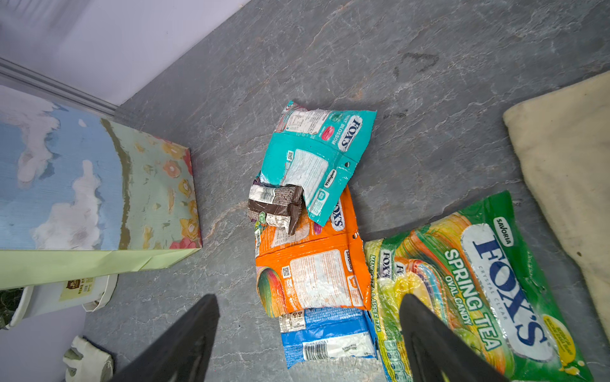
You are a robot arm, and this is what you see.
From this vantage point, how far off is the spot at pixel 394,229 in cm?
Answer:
It's 24.3 cm away.
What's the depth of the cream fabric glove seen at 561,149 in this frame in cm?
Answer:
Close to 18.2 cm.
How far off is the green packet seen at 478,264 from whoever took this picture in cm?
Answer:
Roughly 17.7 cm.
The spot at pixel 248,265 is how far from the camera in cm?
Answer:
Its depth is about 33.3 cm.
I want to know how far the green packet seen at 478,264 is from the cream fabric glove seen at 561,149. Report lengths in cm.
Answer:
Looks like 11.7 cm.
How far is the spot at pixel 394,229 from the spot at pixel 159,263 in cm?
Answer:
I'd say 40.6 cm.
